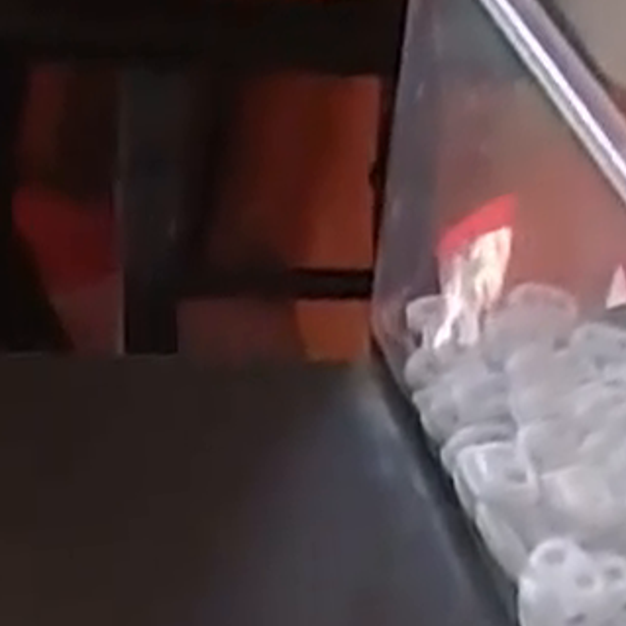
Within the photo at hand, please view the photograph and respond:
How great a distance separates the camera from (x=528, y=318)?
1.648ft

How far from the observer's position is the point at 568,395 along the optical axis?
46.3 centimetres

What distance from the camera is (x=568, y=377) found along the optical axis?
1.552 ft

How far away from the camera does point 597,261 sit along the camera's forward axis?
506mm

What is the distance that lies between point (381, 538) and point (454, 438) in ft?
0.126

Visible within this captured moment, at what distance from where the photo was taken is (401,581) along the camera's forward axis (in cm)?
41.5

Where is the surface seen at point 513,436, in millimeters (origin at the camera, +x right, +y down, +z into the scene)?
(55, 34, 438)

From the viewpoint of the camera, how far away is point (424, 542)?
42.7 cm

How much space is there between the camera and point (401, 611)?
16.05 inches

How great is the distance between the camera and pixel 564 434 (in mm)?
447

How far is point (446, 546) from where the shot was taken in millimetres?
430

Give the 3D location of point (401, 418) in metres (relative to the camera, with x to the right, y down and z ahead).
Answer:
(0.026, 0.031, 0.462)

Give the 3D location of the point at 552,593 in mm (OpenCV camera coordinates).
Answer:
(60, 70, 396)
